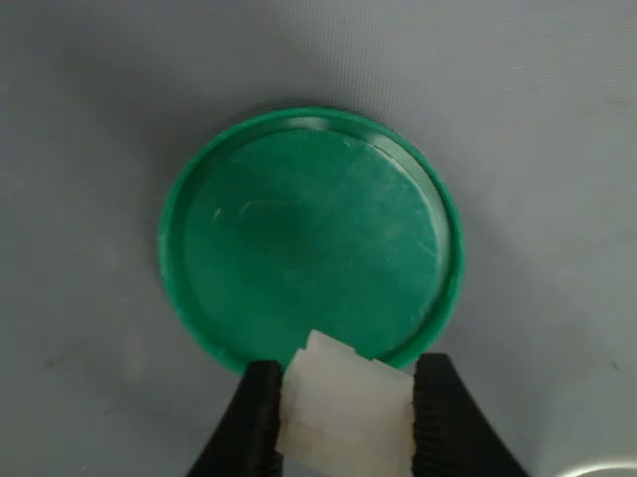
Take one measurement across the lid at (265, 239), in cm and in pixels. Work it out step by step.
True size ≈ 8.2 cm
Endpoints: (159, 243), (459, 232)
Apparent size = √((459 - 159)² + (243 - 232)²) = 300 px
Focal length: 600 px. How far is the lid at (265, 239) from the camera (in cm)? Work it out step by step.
Depth = focal length · true size / apparent size = 600 · 8.2 / 300 = 16.4 cm
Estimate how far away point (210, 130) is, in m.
0.16
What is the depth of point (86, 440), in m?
0.20
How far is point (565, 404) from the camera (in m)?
0.18
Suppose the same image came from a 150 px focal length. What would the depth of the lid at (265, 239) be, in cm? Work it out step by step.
Depth = focal length · true size / apparent size = 150 · 8.2 / 300 = 4.1 cm
